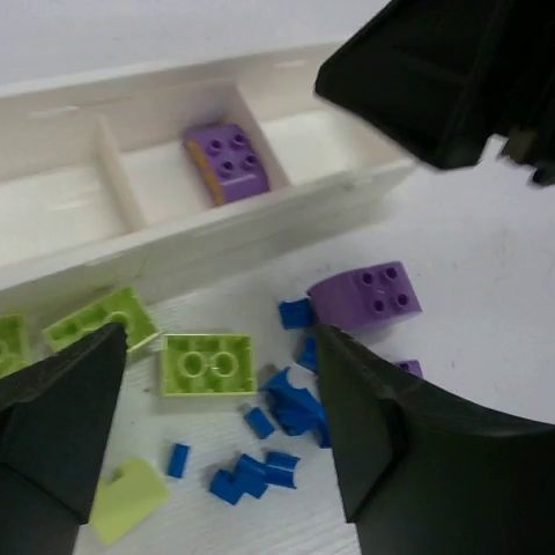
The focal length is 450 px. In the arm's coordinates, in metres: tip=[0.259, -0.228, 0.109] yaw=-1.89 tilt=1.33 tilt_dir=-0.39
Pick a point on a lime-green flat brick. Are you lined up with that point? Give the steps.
Lime-green flat brick: at (207, 363)
Where the gripper would land if lowered vertically: (187, 386)
Offset right in the picture ≈ 0.010 m
Offset up in the picture ≈ 0.013 m
Picture right, in the arm's axes = (cos(yaw), sin(yaw)) = (cos(-1.89), sin(-1.89)) = (-0.314, -0.949)
Picture up, in the arm's axes = (-sin(yaw), cos(yaw)) = (0.949, -0.314)
Move = offset right · picture right + offset up · picture up = 0.010 · (-0.314, -0.949) + 0.013 · (0.949, -0.314) = (0.009, -0.014) m
New position = tip + move = (0.259, -0.228) + (0.009, -0.014) = (0.268, -0.242) m
Length of the move = √(0.009² + (-0.014)²) = 0.017 m
Lined up (within 0.02 m)? 0.017 < 0.02, so yes
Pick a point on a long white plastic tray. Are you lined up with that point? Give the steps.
Long white plastic tray: at (45, 264)
Where the gripper would land if lowered vertically: (187, 386)
Offset right in the picture ≈ -0.067 m
Offset up in the picture ≈ 0.038 m
Picture right, in the arm's axes = (cos(yaw), sin(yaw)) = (cos(-1.89), sin(-1.89)) = (-0.314, -0.949)
Picture up, in the arm's axes = (-sin(yaw), cos(yaw)) = (0.949, -0.314)
Move = offset right · picture right + offset up · picture up = -0.067 · (-0.314, -0.949) + 0.038 · (0.949, -0.314) = (0.057, 0.052) m
New position = tip + move = (0.259, -0.228) + (0.057, 0.052) = (0.316, -0.176) m
Length of the move = √(0.057² + 0.052²) = 0.077 m
Lined up (within 0.02 m)? 0.077 ≥ 0.02, so no
